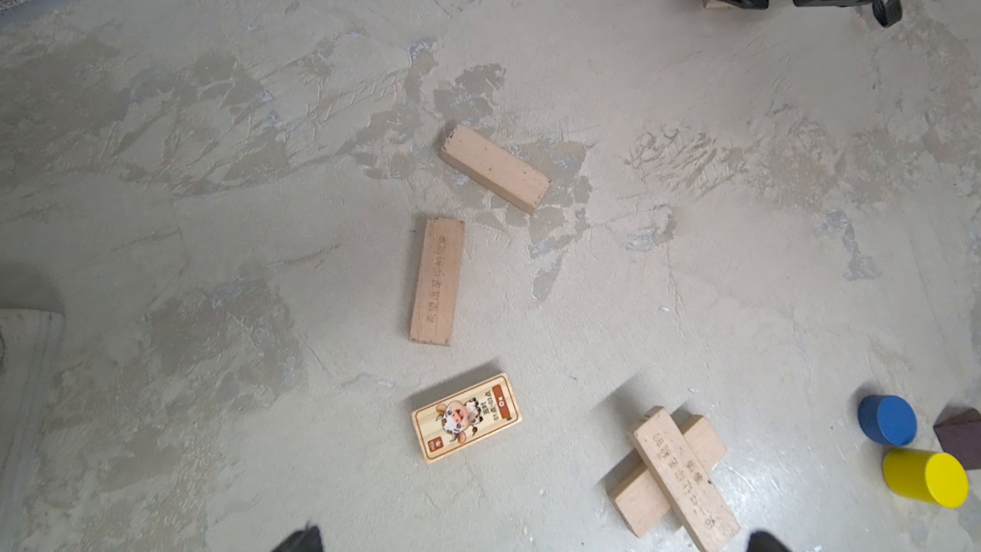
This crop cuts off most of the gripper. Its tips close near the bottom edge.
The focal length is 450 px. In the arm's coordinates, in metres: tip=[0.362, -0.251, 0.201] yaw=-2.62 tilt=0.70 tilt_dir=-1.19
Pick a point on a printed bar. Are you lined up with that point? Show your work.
Printed bar: at (466, 418)
Where the gripper would land if lowered vertically: (495, 420)
Error right in the picture ≈ -0.016 m
Error up in the picture ≈ 0.001 m
Picture right, in the arm's axes = (cos(yaw), sin(yaw)) = (cos(-2.62), sin(-2.62)) = (-0.867, -0.498)
Picture up, in the arm's axes = (-sin(yaw), cos(yaw)) = (0.498, -0.867)
Move = error right × picture right + error up × picture up = -0.016 × (-0.867, -0.498) + 0.001 × (0.498, -0.867) = (0.014, 0.007) m
New position = tip + move = (0.362, -0.251) + (0.014, 0.007) = (0.376, -0.244) m
Distance to move = √(0.014² + 0.007²) = 0.016 m
Lined up (within 0.02 m)? 0.016 < 0.02, so yes
